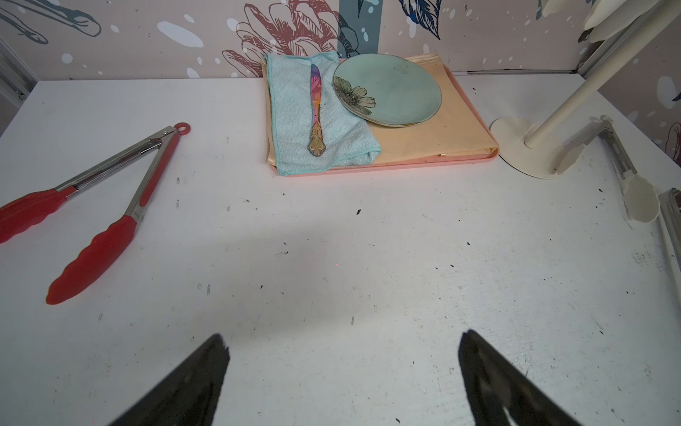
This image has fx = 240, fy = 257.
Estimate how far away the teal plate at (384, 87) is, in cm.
43.2
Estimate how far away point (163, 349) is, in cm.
22.7
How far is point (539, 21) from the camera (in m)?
0.538
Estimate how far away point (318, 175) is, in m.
0.346
